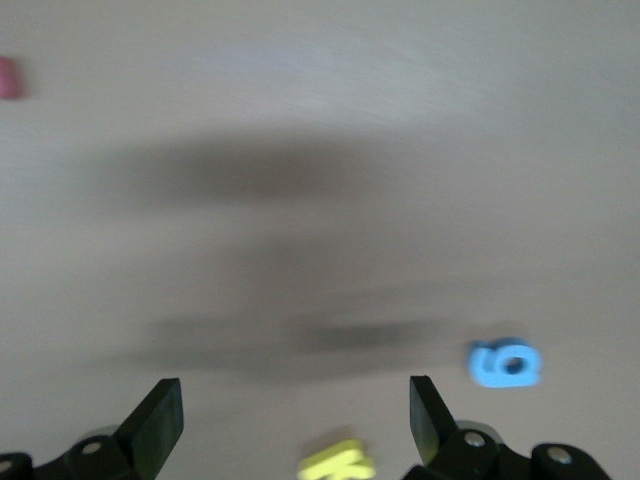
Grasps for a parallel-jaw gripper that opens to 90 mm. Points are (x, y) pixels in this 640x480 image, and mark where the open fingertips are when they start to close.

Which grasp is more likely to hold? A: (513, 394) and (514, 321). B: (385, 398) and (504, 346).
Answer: A

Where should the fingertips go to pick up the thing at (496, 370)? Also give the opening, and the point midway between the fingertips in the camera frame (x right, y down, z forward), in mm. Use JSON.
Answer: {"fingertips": [[498, 396], [507, 320]], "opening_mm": 47, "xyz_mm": [97, 63, 206]}

